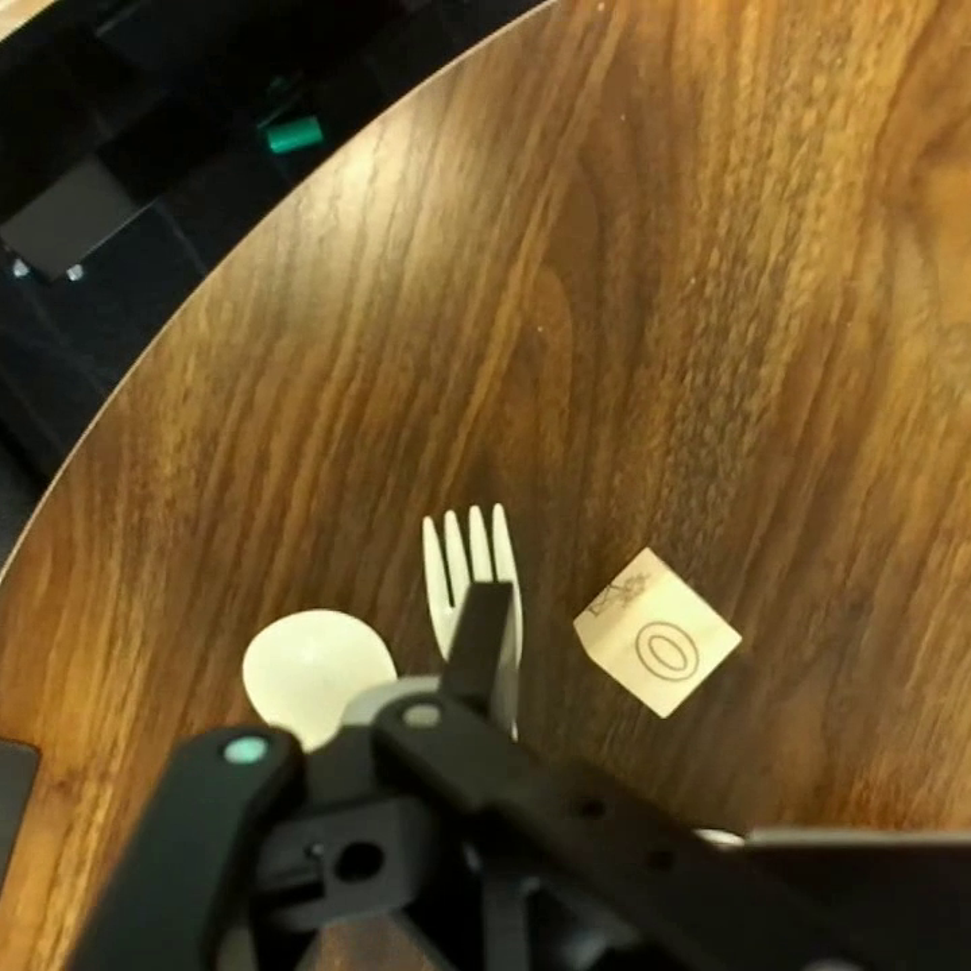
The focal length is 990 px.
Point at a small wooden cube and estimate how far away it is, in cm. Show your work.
Pixel: (662, 634)
Edge pixels: (604, 589), (703, 682)
Apparent size = √((703 − 604)² + (682 − 589)²) = 136 px
Physical size ≈ 3.6 cm
Distance = focal length × physical size ÷ apparent size = 990 × 3.6 ÷ 136 = 26.2 cm
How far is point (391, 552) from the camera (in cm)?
26.6
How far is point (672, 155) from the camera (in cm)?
25.4
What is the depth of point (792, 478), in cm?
28.3
